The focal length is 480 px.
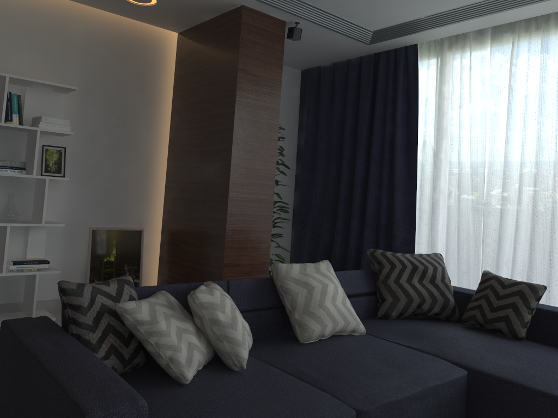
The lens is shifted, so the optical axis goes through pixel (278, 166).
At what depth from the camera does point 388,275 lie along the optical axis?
10.7 feet

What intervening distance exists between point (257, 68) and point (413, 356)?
95.3 inches

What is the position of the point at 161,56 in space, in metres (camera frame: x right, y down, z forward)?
(-1.13, -1.04, 4.59)

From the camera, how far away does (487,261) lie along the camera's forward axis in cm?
385

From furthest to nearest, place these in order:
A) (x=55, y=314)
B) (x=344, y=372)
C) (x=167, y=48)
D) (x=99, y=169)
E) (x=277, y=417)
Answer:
(x=167, y=48)
(x=99, y=169)
(x=55, y=314)
(x=344, y=372)
(x=277, y=417)

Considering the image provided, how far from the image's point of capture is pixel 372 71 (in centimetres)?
480

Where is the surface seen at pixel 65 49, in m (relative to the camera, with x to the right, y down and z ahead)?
(-1.79, -0.97, 4.03)

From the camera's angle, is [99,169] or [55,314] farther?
[99,169]

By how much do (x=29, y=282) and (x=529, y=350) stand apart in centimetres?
347

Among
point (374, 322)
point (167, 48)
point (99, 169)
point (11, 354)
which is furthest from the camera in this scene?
point (167, 48)

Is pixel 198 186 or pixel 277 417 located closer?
pixel 277 417

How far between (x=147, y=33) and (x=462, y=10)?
2.76 meters

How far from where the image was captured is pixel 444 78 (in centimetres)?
428

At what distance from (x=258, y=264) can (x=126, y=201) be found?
1395mm

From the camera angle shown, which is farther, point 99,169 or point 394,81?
point 394,81

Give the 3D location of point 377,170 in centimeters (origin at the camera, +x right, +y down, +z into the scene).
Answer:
(96, 4, 466)

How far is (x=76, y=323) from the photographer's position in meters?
1.80

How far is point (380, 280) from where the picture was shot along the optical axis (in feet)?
10.7

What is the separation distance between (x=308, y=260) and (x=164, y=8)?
9.68 feet

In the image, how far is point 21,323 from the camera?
1887mm

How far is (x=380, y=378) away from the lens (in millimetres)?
2091

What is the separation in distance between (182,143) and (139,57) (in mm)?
923

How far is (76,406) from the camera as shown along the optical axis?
1.25 m
